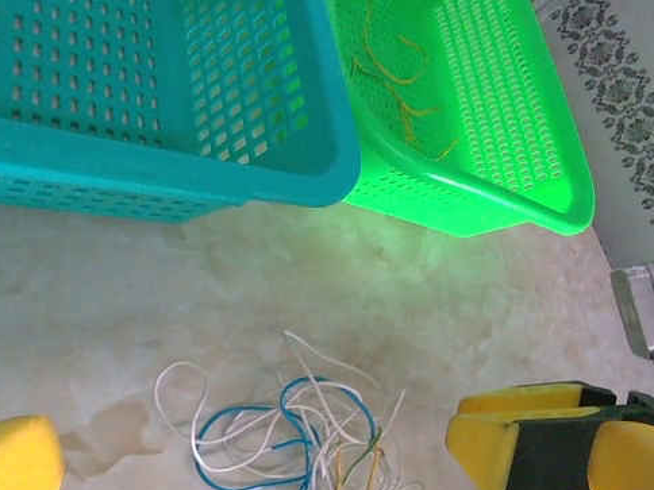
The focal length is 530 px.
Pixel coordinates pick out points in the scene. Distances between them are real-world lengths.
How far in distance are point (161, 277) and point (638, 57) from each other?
67.7 cm

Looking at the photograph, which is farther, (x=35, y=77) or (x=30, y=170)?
(x=35, y=77)

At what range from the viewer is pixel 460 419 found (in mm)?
232

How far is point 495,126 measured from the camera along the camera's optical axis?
1.582 ft

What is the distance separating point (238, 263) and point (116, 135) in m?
0.095

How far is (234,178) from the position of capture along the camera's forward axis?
189 millimetres

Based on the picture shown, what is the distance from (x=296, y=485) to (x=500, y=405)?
113 mm

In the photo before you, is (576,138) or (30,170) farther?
(576,138)

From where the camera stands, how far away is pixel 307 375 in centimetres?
30.2

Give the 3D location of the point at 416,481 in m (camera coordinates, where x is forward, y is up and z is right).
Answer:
(0.320, -0.143, 0.054)

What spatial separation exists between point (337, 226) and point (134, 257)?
0.478 ft

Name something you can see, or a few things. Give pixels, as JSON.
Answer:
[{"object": "cables", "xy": [303, 451]}]

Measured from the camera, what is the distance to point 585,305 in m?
0.548

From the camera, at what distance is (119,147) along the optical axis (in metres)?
0.166

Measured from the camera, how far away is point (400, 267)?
391 mm

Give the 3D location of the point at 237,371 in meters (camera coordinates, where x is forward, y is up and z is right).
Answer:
(0.277, -0.066, -0.047)

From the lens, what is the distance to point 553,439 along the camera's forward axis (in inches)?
7.85
